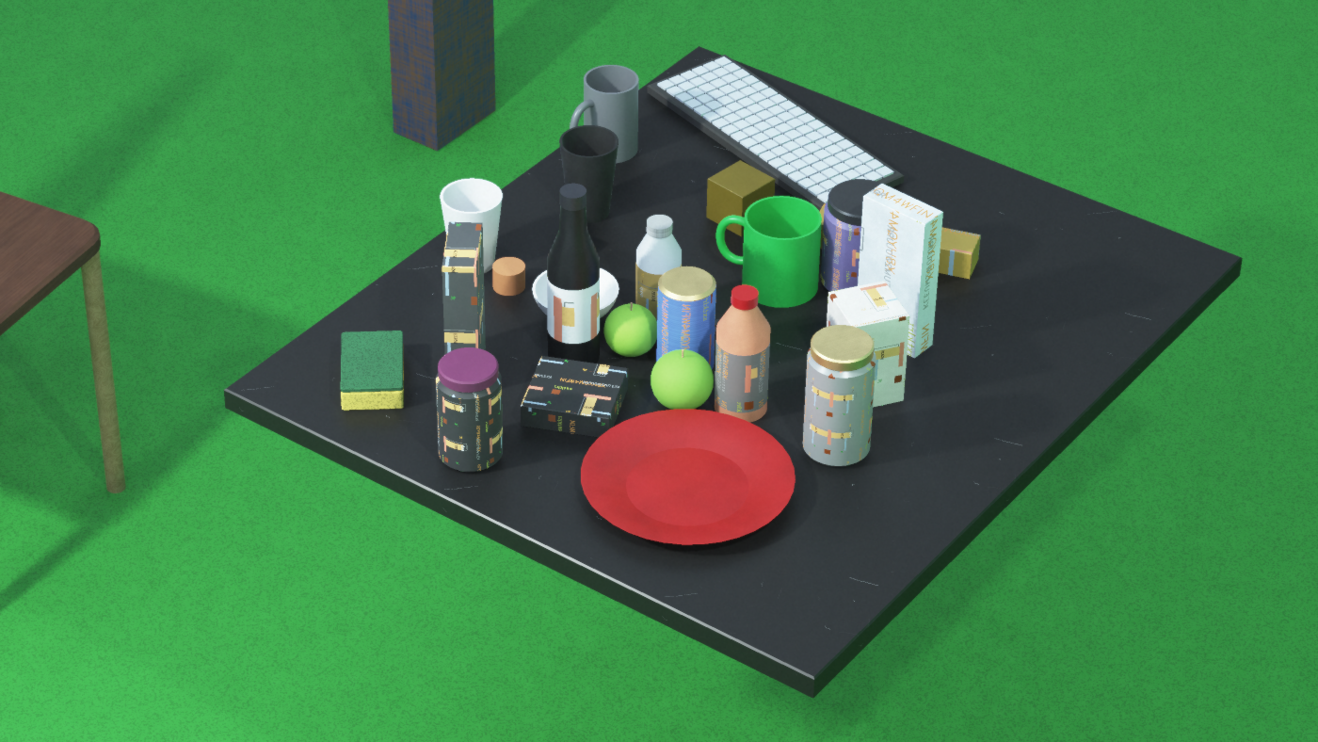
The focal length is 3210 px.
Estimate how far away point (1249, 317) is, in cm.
513.8
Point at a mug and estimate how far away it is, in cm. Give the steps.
Position in the image: (612, 105)
Edges: (573, 113), (637, 113)
Size in pixels = 637 - 573 = 64 px
True size ≈ 8.2 cm
Distance from the camera = focal length · true size / size in pixels = 3210 · 8.2 / 64 = 411.3 cm
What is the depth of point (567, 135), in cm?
391.6
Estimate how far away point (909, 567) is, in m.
3.435
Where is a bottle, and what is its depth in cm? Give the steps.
Position in the image: (573, 283)
Edges: (547, 273), (599, 273)
Size in pixels = 599 - 547 = 52 px
True size ≈ 5.9 cm
Distance from the camera = focal length · true size / size in pixels = 3210 · 5.9 / 52 = 364.2 cm
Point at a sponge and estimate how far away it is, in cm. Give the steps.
Position in the image: (372, 370)
Edges: (341, 370), (403, 370)
Size in pixels = 403 - 341 = 62 px
True size ≈ 7.1 cm
Distance from the camera = focal length · true size / size in pixels = 3210 · 7.1 / 62 = 367.6 cm
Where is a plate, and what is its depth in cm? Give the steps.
Position in the image: (687, 476)
Edges: (581, 476), (794, 476)
Size in pixels = 794 - 581 = 213 px
True size ≈ 23.4 cm
Distance from the camera = focal length · true size / size in pixels = 3210 · 23.4 / 213 = 352.6 cm
